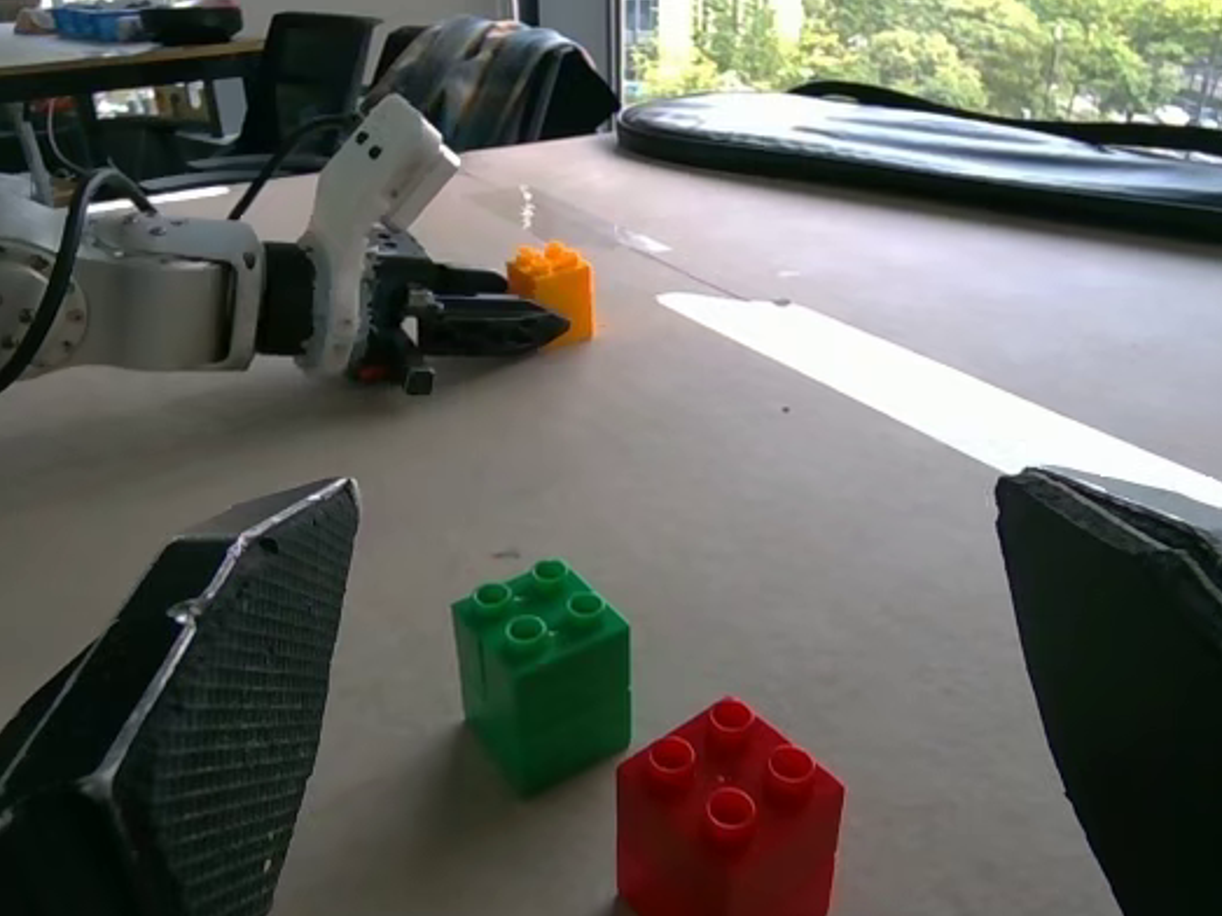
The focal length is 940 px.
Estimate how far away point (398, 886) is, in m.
0.199
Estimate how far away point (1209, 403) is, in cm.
37.8
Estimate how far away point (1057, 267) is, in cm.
53.5
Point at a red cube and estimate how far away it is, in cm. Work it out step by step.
Location: (732, 816)
Edge pixels: (618, 830), (837, 830)
Size in the image = 837 - 618 = 219 px
Actual size ≈ 4.2 cm
Distance = focal length * actual size / size in the image = 940 * 4.2 / 219 = 18.0 cm
